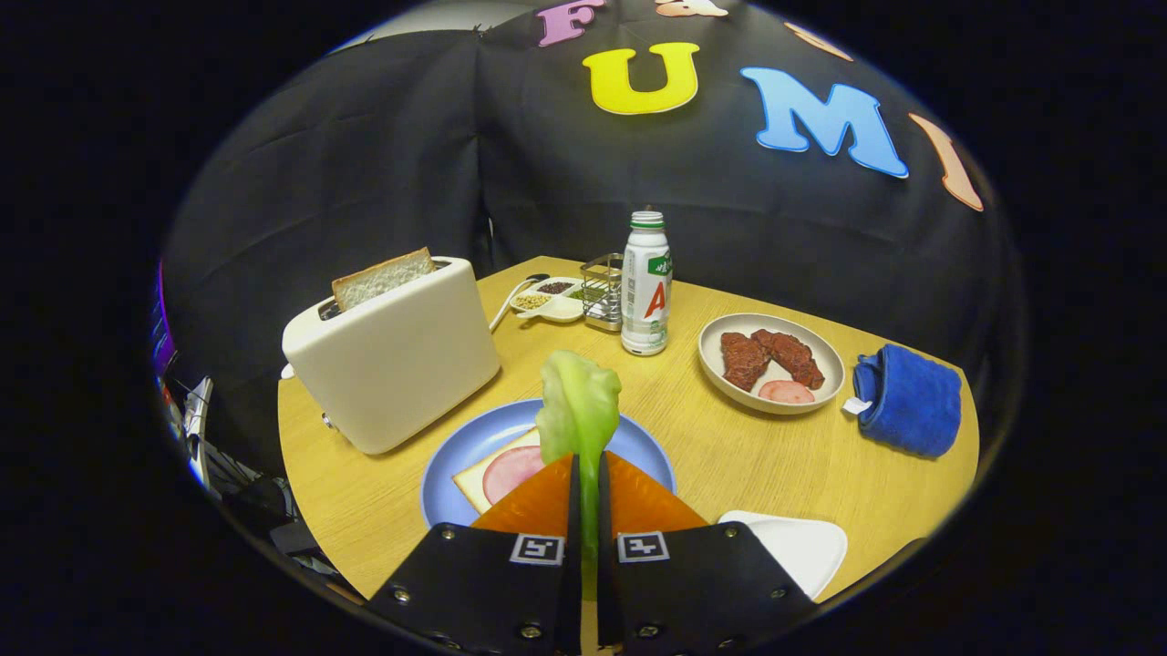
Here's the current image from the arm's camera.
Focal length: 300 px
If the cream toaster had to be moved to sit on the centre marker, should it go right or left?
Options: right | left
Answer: right
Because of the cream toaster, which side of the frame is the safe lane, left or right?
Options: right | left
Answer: right
